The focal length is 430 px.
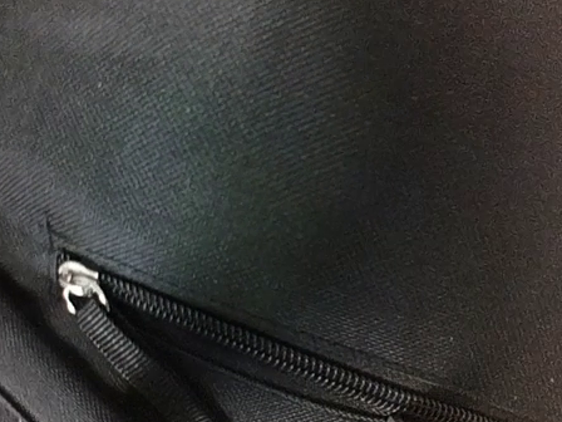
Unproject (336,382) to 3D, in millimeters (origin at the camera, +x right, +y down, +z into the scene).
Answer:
(12, 37, 86)

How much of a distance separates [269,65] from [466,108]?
0.120ft

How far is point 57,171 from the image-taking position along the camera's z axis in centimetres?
9.0

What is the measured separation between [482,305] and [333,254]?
32mm

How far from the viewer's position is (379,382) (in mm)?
84

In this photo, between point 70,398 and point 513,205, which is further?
point 70,398

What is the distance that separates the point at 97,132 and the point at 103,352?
0.177 feet

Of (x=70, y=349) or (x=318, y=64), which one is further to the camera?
(x=70, y=349)

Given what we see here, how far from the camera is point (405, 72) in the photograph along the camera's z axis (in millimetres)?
71

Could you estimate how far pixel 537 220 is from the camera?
0.071 m

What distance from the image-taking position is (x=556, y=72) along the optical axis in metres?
0.065

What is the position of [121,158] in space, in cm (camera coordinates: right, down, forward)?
(-3.4, -1.1, 8.5)

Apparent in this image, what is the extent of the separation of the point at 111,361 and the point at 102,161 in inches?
1.95

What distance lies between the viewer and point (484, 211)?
0.073 meters

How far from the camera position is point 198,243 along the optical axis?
3.35 inches

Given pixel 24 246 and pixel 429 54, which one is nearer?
pixel 429 54

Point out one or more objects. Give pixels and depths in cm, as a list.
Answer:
- closed zip (339, 374): 8.5 cm

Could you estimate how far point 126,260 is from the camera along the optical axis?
0.090m
